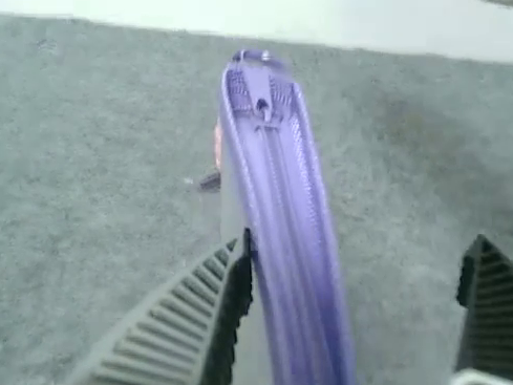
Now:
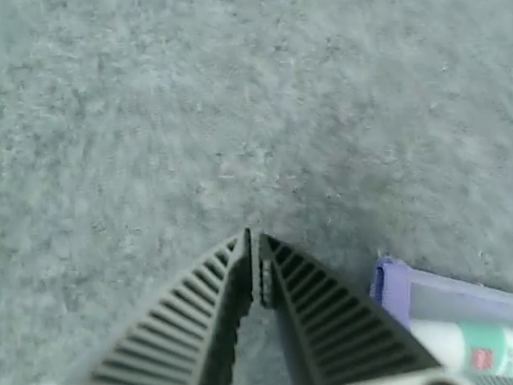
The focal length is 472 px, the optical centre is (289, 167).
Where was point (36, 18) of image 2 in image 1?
[18, 190]
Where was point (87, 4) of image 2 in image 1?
[54, 177]
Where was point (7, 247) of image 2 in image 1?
[10, 346]
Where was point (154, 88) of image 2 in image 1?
[106, 226]
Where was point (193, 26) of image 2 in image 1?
[130, 182]
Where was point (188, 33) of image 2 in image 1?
[127, 186]
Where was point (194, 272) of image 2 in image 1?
on the gripper
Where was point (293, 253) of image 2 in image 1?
on the gripper
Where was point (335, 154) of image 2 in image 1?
hidden
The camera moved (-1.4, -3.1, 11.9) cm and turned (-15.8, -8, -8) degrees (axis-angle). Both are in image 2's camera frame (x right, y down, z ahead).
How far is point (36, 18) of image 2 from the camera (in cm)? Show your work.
Same point in image 1: (18, 190)
Lens distortion: small
Without the rotation = (18, 190) rotated by (15.8, 8, 8) degrees = (101, 28)
Shift in x = 101 - 36 = 65 px
Pixels from centre = 101 - 289 = -188 px
Depth = (focal length * move right - pixels from centre * move ahead) / shift = (472 * (-1.4) - (-188) * 11.9) / 65 = (-660.8 - (-2237.2)) / 65 = 1576.4 / 65 = 24.3 cm
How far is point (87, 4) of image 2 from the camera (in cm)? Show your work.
Same point in image 1: (54, 177)
Lens distortion: small
Without the rotation = (54, 177) rotated by (15.8, 8, 8) degrees = (134, 19)
Shift in x = 134 - 87 = 47 px
Pixels from centre = 134 - 289 = -155 px
Depth = (focal length * move right - pixels from centre * move ahead) / shift = (472 * (-1.4) - (-155) * 11.9) / 47 = (-660.8 - (-1844.5)) / 47 = 1183.7 / 47 = 25.2 cm
